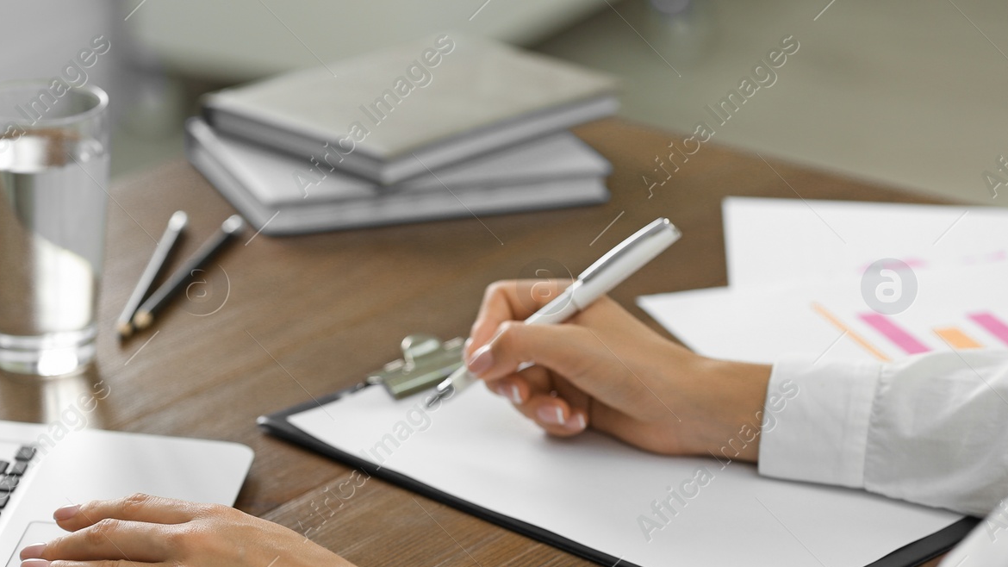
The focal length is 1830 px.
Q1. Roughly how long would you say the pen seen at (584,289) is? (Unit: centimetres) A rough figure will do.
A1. Around 15 cm, longest side.

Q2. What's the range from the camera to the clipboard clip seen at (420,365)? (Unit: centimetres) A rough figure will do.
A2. The camera is 91 cm from the clipboard clip seen at (420,365).

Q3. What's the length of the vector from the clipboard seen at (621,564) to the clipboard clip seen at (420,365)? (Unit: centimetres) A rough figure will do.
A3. Just about 18 cm.

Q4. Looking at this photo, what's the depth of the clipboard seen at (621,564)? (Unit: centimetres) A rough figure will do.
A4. Estimated at 77 cm.

